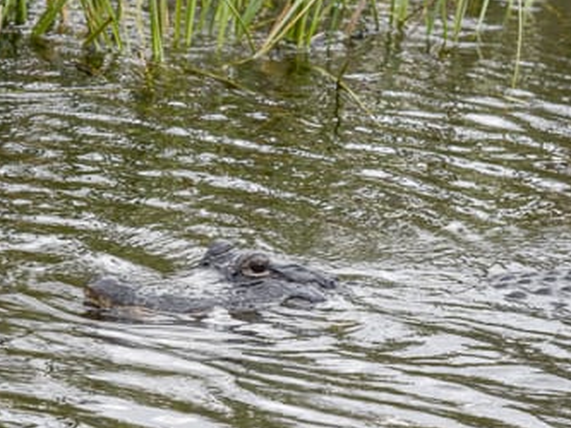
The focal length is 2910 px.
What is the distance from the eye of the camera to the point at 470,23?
23.2 m

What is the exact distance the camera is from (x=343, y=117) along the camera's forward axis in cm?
1709

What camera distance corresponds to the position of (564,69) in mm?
20470

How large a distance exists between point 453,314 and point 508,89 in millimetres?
7988

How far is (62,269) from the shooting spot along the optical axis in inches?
441

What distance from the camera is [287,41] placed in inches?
821

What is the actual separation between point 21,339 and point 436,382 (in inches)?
52.8

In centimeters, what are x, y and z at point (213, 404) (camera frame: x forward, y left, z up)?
(848, 21, -56)

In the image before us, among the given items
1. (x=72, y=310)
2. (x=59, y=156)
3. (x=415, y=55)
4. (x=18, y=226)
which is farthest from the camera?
(x=415, y=55)

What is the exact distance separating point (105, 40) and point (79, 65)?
93 centimetres

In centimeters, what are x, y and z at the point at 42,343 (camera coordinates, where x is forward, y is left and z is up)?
(935, 78, -42)

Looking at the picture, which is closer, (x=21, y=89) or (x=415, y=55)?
(x=21, y=89)

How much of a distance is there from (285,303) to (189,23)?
22.1ft

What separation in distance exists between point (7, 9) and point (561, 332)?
9.96 m

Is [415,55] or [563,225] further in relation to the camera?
[415,55]

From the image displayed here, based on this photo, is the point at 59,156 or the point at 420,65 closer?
the point at 59,156

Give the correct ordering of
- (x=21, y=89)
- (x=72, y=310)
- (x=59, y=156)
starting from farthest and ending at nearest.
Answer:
(x=21, y=89)
(x=59, y=156)
(x=72, y=310)

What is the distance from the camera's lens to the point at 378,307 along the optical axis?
11140 millimetres

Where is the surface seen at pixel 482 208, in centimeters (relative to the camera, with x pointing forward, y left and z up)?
(1413, -95, 3)

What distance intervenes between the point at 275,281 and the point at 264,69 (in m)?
8.09

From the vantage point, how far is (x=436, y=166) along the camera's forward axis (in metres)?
15.3

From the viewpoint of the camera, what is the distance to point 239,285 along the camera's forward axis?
36.3 feet

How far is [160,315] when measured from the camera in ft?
34.4
